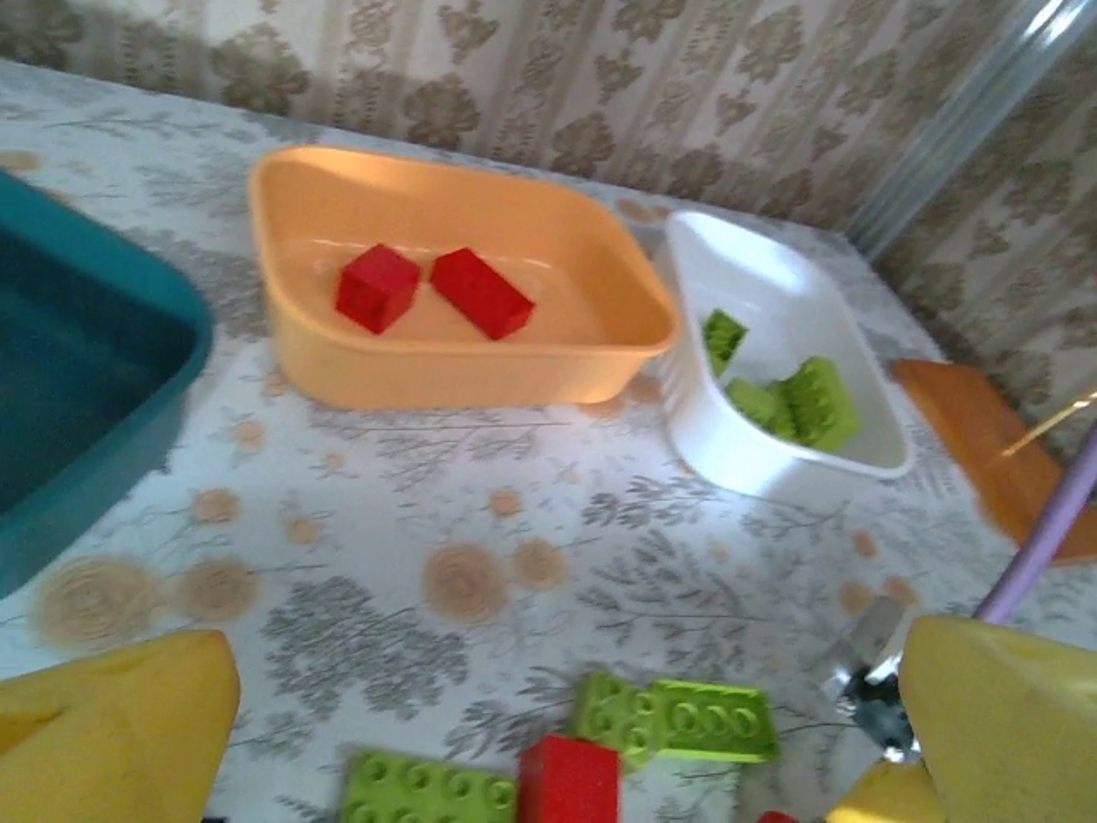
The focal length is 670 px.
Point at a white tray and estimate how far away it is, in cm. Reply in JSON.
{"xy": [753, 463], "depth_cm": 39.7}
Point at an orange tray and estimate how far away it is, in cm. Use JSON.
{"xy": [463, 369], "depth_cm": 34.1}
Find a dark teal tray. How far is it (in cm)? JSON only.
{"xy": [86, 395], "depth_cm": 29.7}
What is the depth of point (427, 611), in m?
0.301
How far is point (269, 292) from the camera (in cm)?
30.1
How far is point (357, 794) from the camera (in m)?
0.236
